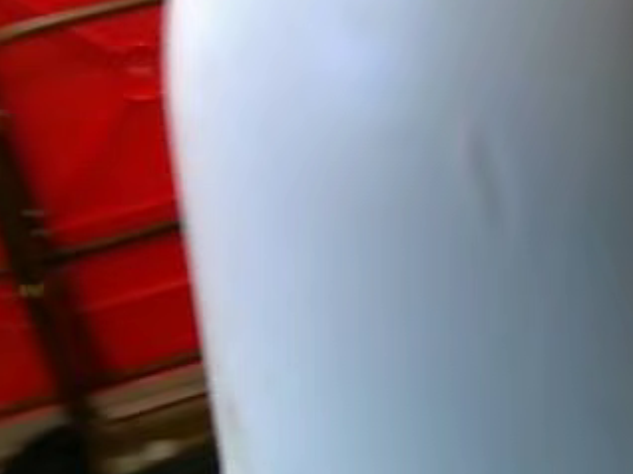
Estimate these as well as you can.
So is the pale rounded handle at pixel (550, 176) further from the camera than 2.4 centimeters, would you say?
Yep

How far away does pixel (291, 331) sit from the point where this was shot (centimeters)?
Somewhere near 5.2 centimeters.

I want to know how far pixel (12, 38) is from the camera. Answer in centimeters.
The camera is 85.8 centimeters from pixel (12, 38).

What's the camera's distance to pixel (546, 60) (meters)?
The depth is 0.042 meters.

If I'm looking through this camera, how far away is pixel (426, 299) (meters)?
0.047 meters or so.

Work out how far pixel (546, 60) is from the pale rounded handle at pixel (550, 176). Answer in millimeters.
Around 6 millimeters.

